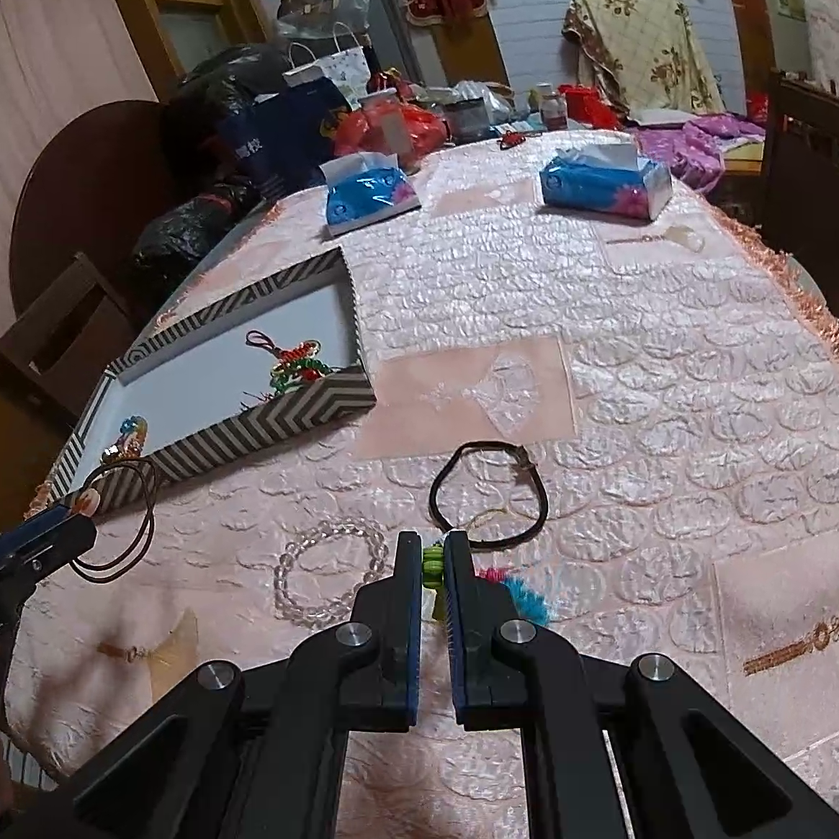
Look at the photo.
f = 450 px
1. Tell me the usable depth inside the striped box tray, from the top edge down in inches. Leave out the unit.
1.3
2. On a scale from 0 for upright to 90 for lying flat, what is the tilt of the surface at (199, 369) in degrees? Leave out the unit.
89
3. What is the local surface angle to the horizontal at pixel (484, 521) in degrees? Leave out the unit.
0
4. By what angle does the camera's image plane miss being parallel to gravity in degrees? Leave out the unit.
43
